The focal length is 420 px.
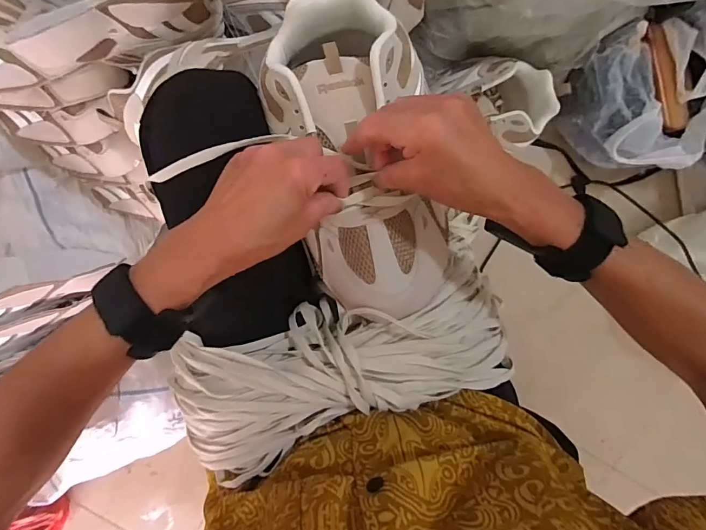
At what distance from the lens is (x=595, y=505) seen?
0.297 meters

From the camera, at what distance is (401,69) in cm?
32.5

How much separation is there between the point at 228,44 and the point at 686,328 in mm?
453

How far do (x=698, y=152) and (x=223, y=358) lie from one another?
0.676 m

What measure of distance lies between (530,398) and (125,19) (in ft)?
3.071

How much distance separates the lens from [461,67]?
2.158ft

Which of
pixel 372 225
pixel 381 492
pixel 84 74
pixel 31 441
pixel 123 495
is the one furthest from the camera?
pixel 123 495

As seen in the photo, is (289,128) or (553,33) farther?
(553,33)

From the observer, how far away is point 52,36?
348 millimetres

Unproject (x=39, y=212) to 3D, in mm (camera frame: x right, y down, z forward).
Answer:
(-471, -79, 587)

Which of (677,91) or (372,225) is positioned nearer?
(372,225)

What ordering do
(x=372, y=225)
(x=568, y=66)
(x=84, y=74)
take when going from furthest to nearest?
(x=568, y=66), (x=84, y=74), (x=372, y=225)

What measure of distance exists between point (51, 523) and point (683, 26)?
4.033ft

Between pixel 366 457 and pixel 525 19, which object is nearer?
pixel 366 457

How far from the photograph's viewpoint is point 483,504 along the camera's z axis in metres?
0.283

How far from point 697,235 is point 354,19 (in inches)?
25.14

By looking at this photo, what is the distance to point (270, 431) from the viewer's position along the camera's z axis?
1.143 feet

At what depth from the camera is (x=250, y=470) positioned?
359mm

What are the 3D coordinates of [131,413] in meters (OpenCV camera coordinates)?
(-0.329, 0.219, 0.604)

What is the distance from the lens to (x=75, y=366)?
20.3 cm

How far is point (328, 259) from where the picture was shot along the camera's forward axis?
35.3cm

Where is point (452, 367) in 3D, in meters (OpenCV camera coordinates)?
(0.080, 0.083, 0.352)

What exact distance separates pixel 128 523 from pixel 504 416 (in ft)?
2.513
